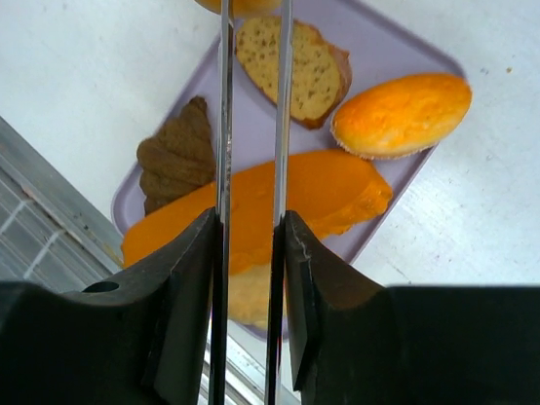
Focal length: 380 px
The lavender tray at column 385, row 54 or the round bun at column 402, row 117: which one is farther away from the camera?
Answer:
the lavender tray
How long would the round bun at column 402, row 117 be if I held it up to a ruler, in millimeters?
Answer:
about 113 mm
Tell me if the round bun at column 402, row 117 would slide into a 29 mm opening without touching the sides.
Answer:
nope
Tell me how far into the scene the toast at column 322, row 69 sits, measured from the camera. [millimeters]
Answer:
about 333 mm
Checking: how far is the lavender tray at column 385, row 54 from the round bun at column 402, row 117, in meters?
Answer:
about 0.088 m
